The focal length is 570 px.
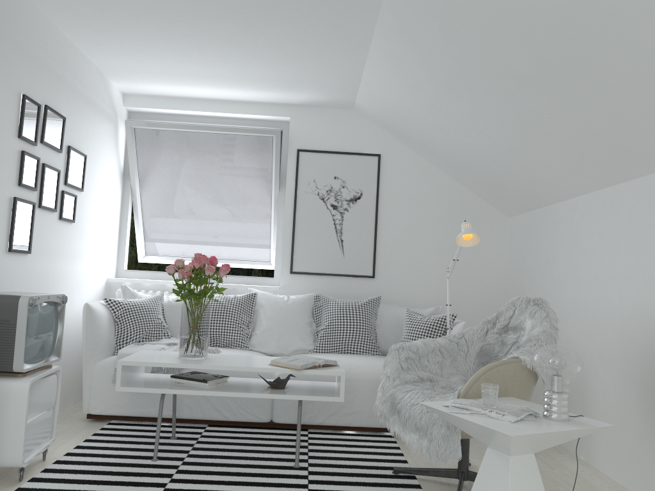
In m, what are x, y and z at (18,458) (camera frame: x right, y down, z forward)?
(-1.37, 0.94, 2.52)

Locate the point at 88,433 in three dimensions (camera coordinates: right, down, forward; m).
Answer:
(-1.44, 1.13, 3.42)

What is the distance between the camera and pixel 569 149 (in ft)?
10.4

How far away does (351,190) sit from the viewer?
487cm

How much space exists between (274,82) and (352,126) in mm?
870

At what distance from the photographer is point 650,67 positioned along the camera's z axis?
2208 millimetres

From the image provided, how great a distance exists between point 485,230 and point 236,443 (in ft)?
9.08

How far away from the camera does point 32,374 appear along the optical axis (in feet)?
8.74

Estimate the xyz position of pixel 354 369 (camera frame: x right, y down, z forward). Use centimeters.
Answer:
(18, 82, 378)

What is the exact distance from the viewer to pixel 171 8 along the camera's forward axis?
3.22m

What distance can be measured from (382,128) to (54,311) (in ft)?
9.97

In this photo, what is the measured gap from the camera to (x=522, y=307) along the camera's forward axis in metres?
3.07

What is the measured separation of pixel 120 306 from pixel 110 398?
651mm

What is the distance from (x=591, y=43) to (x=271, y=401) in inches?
108

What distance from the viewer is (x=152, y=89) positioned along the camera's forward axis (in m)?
4.68

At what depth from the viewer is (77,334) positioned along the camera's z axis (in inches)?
163

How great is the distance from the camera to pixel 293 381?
134 inches

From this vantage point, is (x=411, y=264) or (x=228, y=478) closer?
(x=228, y=478)

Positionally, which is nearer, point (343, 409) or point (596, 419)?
point (596, 419)

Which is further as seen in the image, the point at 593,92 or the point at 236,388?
the point at 236,388

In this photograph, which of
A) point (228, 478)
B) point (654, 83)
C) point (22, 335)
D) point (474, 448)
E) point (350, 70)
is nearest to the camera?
point (654, 83)

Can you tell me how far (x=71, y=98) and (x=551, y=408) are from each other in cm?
347

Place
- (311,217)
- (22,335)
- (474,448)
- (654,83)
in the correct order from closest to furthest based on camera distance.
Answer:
1. (654,83)
2. (22,335)
3. (474,448)
4. (311,217)
